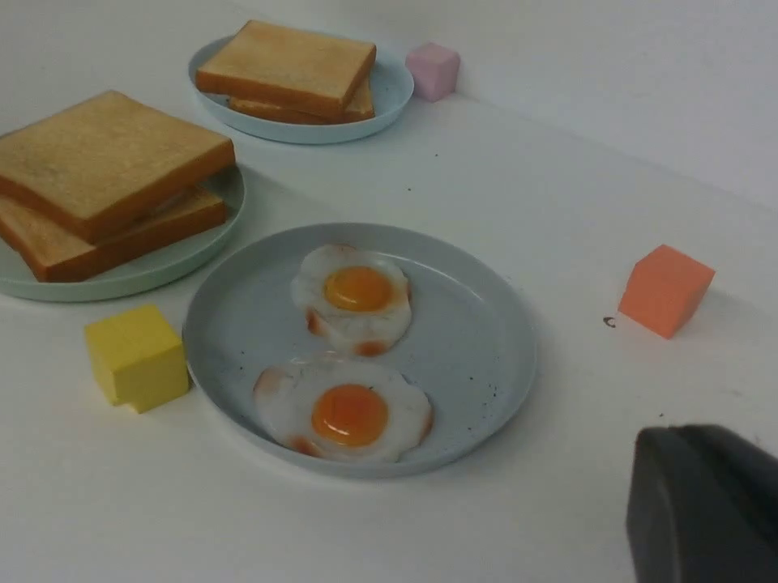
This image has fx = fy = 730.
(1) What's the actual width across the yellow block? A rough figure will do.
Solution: 5 cm
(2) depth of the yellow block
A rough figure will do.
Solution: 34 cm
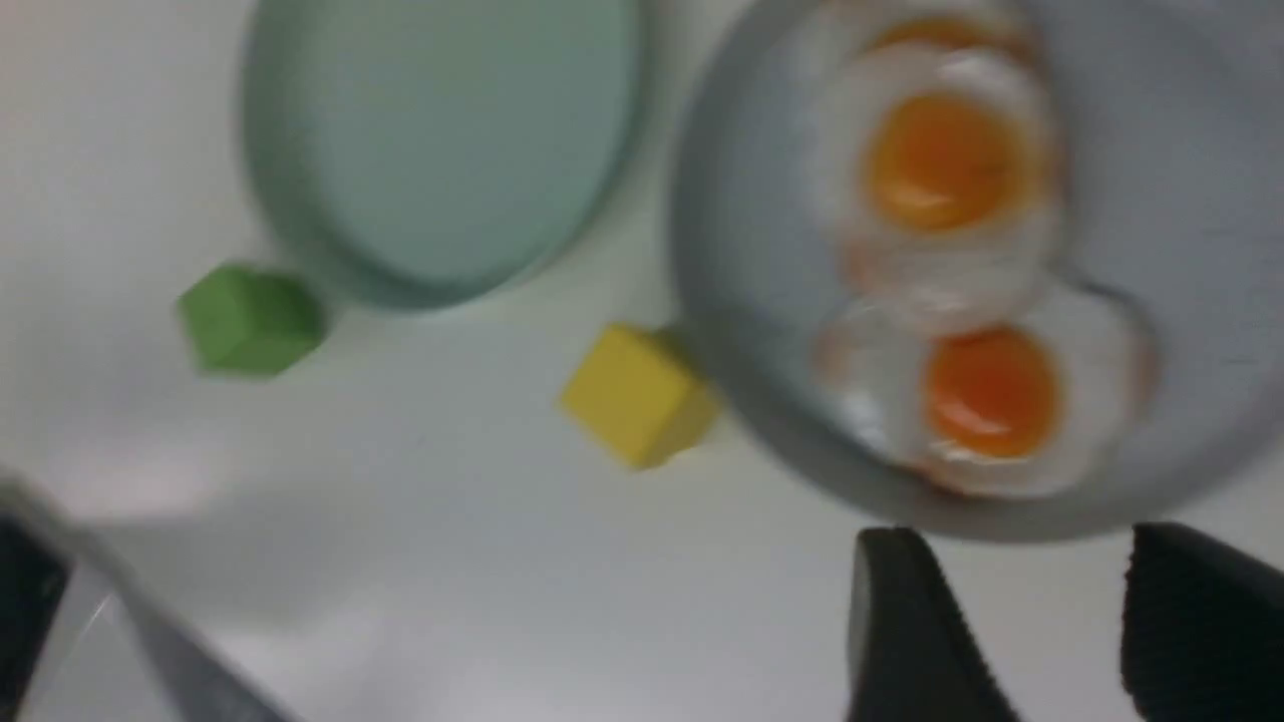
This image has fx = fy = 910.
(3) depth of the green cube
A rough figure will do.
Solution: 35 cm
